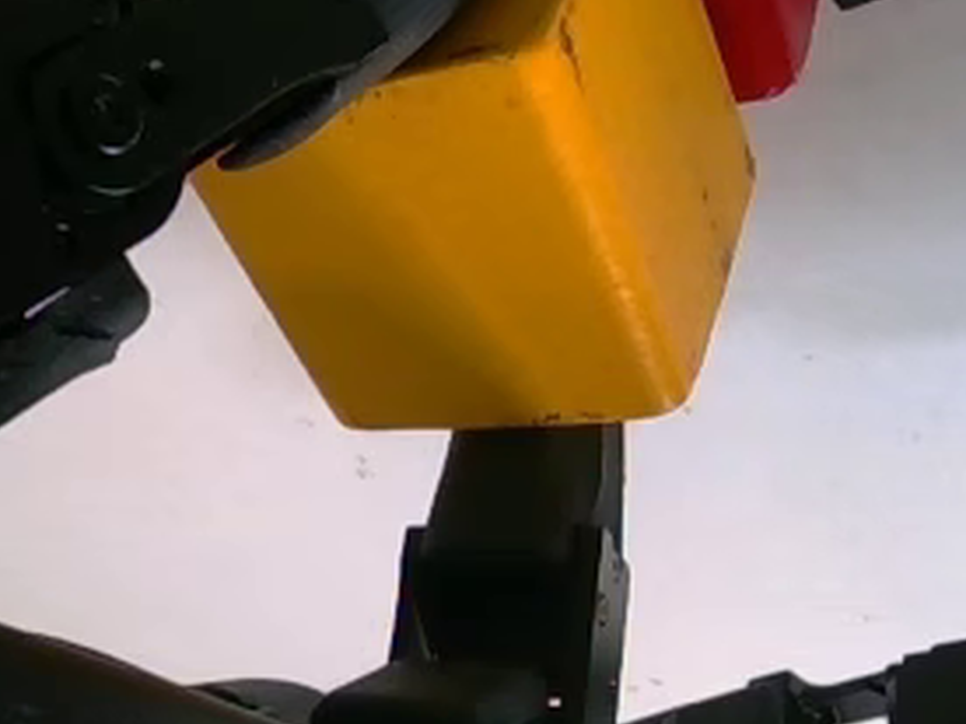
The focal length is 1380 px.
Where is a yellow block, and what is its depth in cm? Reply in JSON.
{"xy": [498, 246], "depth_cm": 13.4}
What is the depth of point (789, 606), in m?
0.340
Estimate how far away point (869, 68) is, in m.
0.218
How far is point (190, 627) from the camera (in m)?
0.477
